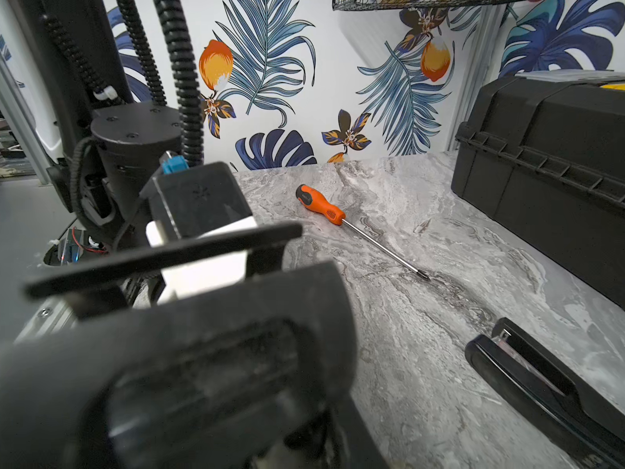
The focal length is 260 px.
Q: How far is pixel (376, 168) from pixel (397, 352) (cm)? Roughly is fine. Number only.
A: 45
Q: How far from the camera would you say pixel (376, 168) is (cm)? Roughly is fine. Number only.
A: 63
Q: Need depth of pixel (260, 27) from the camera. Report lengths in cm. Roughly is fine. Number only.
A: 54
